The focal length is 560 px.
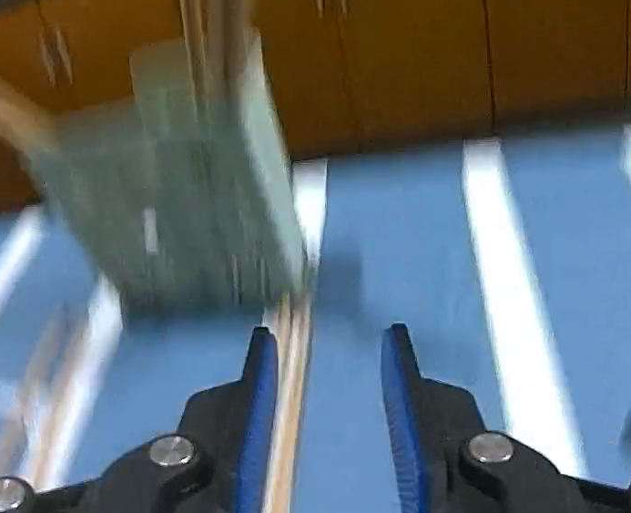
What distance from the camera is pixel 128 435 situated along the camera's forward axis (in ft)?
0.951

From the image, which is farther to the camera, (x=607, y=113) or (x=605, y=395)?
(x=607, y=113)

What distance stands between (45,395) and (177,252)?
0.135 m

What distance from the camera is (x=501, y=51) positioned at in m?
1.341

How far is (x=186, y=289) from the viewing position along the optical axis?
0.327m

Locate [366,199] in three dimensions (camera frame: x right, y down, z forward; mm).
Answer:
(37, -42, 408)

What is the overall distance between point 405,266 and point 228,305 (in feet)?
0.367

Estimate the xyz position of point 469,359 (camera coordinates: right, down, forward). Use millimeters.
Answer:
(81, 55, 285)

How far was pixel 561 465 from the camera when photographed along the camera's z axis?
0.743ft

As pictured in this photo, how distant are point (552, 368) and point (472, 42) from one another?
1253 mm

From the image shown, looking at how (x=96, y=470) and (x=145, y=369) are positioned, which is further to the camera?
(x=145, y=369)

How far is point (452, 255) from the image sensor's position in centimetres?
34.7

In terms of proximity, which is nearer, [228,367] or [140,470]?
[140,470]

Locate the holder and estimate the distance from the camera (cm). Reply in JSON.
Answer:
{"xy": [187, 198], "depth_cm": 27.7}

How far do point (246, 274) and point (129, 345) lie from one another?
99 mm

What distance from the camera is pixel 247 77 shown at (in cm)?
24.3

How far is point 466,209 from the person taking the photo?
0.378m

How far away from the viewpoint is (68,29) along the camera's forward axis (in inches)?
51.09
